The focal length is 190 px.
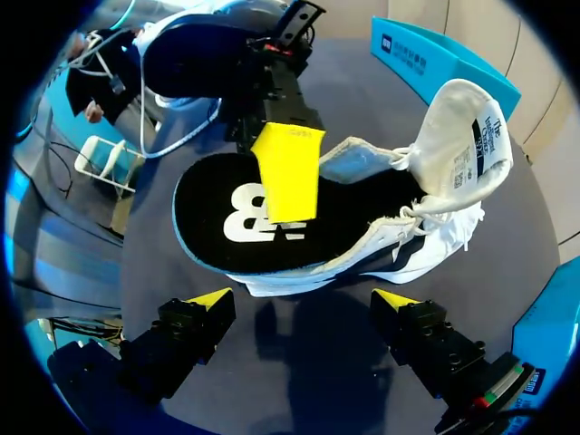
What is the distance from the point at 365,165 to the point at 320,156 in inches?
5.55

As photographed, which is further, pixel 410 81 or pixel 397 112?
pixel 410 81

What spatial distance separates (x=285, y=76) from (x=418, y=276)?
0.208 meters

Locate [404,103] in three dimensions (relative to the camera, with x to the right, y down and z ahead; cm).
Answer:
(19.9, -23.4, 28.1)

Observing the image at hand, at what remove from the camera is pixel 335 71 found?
34.6 cm

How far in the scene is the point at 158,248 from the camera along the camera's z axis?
0.746ft

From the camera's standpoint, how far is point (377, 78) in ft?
1.062

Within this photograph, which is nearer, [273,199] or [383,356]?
[273,199]

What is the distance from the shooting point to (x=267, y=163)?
78 mm

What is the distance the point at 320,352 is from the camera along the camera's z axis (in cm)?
16.3

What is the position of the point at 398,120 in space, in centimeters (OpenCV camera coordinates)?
(16.4, -17.7, 26.4)

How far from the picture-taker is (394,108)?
277 mm

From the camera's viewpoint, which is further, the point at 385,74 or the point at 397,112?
the point at 385,74

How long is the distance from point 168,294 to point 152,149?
35.2 centimetres

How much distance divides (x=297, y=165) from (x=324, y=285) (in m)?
0.141

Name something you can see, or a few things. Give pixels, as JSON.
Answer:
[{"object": "dark insole", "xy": [238, 227]}]

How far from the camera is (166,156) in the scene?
30.3 centimetres

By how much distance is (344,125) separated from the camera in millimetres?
267
